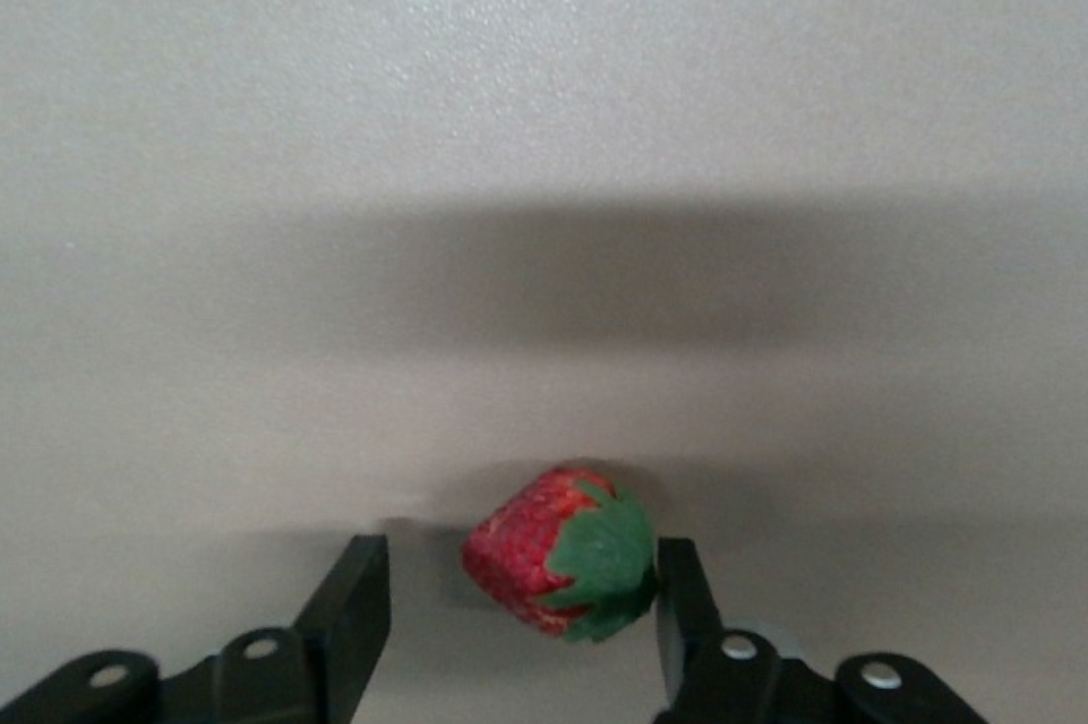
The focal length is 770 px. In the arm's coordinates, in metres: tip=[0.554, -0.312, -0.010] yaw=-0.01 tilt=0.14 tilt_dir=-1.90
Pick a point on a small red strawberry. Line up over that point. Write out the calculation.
Small red strawberry: pixel (559, 555)
Where the gripper would land: (520, 576)
Error right in the picture ≈ 0.011 m
Error up in the picture ≈ 0.020 m
Picture right, in the arm's axes = (cos(yaw), sin(yaw)) = (cos(-0.01), sin(-0.01)) = (1.000, -0.010)
Picture up, in the arm's axes = (-sin(yaw), cos(yaw)) = (0.010, 1.000)
Move = error right * picture right + error up * picture up = 0.011 * (1.000, -0.010) + 0.020 * (0.010, 1.000) = (0.011, 0.020) m
New position = tip + move = (0.554, -0.312) + (0.011, 0.020) = (0.565, -0.292) m
Length of the move = sqrt(0.011^2 + 0.020^2) = 0.023 m
Already lined up (within 0.02 m)? 0.023 >= 0.02, so no
